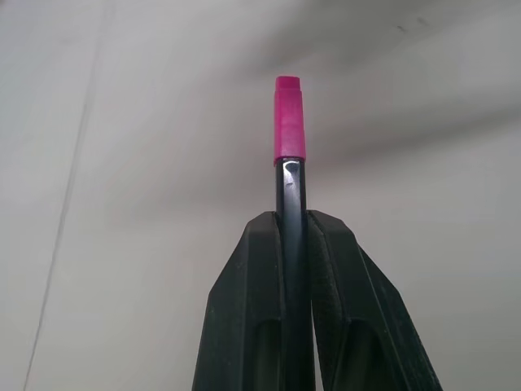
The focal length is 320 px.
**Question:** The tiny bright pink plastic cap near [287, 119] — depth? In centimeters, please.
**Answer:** 10.6cm.

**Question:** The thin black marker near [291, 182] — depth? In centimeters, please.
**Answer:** 9.6cm.

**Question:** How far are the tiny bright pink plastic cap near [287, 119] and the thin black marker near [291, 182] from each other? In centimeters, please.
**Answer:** 2.3cm.

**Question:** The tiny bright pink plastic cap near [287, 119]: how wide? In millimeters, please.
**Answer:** 10mm.

